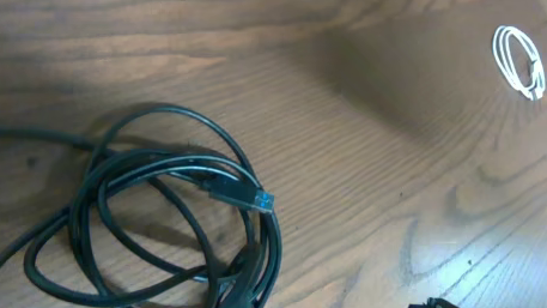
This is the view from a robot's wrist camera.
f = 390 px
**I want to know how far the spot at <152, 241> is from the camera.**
about 220 mm

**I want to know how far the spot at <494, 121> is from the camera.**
about 480 mm

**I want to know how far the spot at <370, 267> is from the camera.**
about 311 mm

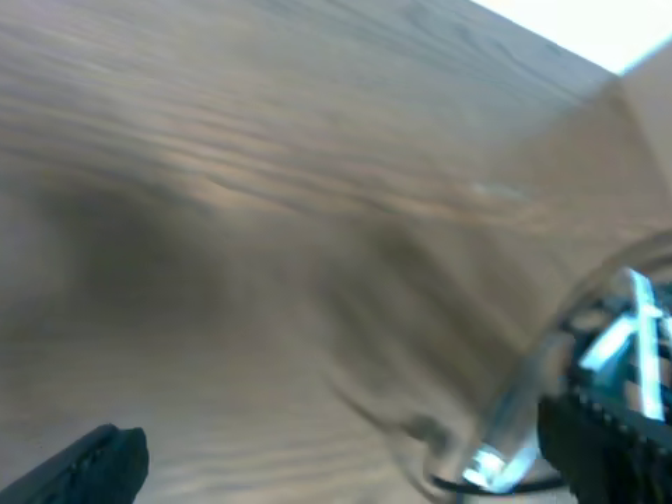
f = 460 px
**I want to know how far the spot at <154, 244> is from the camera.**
about 247 mm

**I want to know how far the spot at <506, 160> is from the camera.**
about 491 mm

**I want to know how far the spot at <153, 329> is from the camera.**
about 233 mm

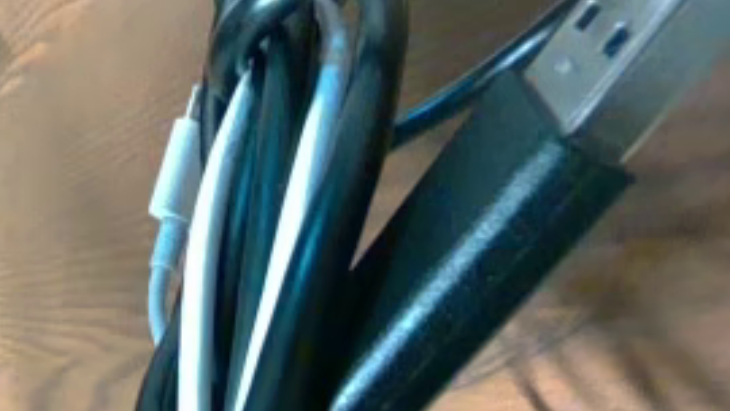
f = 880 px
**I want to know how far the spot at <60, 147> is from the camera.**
about 470 mm

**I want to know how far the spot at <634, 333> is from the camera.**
about 170 mm

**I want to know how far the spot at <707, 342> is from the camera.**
about 160 mm

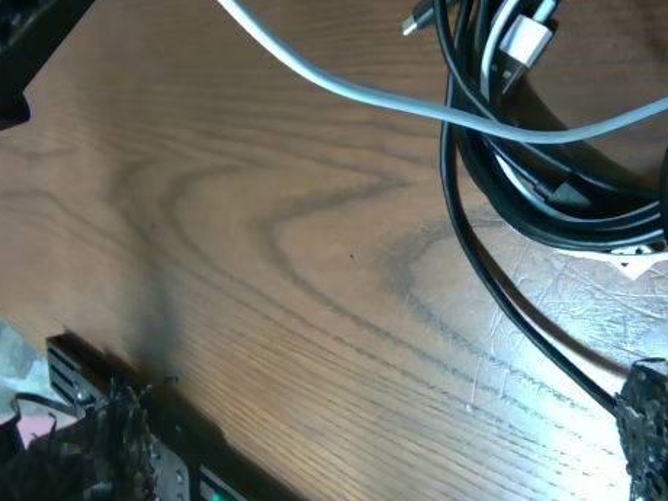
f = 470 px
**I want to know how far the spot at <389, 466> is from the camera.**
about 241 mm

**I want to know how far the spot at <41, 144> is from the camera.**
about 527 mm

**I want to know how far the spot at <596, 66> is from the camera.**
about 150 mm

